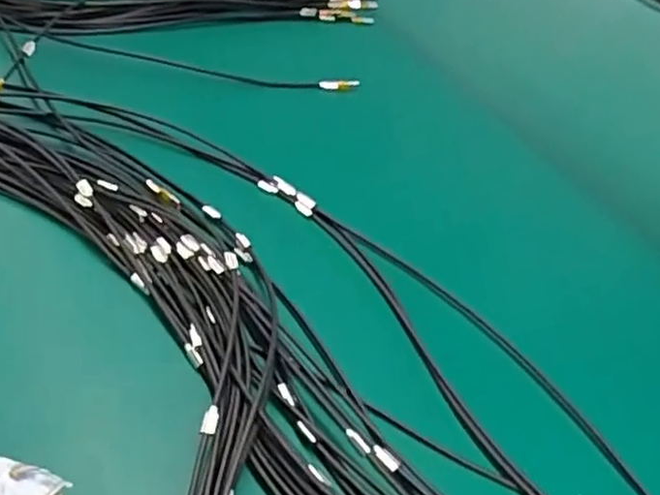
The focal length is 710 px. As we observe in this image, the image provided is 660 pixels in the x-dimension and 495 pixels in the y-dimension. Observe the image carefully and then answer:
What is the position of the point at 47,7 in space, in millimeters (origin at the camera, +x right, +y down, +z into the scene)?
(-293, -249, 716)

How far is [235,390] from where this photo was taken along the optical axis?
0.403 meters

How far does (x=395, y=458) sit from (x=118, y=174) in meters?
0.309

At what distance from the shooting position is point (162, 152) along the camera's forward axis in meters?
0.595

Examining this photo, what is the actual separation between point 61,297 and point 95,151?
14.3 centimetres

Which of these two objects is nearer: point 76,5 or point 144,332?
point 144,332

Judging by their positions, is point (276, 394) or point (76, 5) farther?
point (76, 5)

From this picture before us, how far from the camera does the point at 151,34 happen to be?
2.429 ft

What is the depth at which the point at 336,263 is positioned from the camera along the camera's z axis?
55.6 centimetres

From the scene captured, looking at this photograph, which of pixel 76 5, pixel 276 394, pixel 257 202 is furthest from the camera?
pixel 76 5

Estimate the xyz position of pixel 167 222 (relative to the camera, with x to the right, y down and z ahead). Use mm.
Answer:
(-122, -19, 518)

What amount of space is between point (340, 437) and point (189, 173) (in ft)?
0.910

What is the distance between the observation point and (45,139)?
22.36 inches

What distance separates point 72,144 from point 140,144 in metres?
0.057

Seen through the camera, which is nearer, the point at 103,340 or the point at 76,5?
the point at 103,340

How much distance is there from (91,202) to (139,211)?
1.44 inches

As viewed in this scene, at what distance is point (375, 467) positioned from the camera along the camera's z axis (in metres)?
0.399

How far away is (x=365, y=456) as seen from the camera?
0.400 meters

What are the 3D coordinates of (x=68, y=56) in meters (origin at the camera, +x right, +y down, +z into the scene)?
(-0.254, -0.185, 0.670)

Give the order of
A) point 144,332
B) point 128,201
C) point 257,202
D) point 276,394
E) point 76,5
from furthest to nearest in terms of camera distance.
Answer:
point 76,5
point 257,202
point 128,201
point 144,332
point 276,394

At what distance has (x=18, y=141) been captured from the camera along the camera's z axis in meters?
0.552

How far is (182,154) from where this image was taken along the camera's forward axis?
1.952 feet

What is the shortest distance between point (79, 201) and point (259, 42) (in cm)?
32.1
